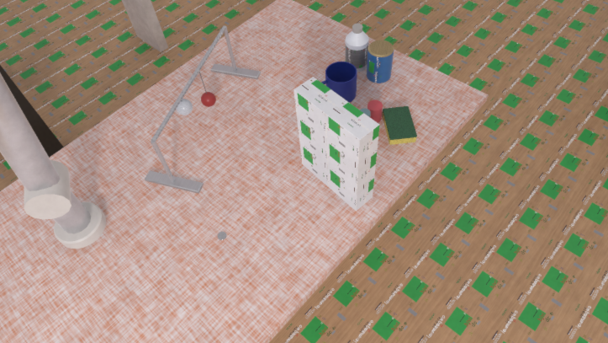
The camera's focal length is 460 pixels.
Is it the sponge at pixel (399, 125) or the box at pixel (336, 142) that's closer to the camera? The box
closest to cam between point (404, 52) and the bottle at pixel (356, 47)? The bottle at pixel (356, 47)
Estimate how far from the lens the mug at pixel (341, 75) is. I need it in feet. 4.5 feet
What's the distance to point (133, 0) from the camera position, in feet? 7.9 feet
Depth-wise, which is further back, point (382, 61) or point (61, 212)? Point (382, 61)
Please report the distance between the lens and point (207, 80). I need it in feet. 4.7 feet
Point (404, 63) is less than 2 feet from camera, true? No
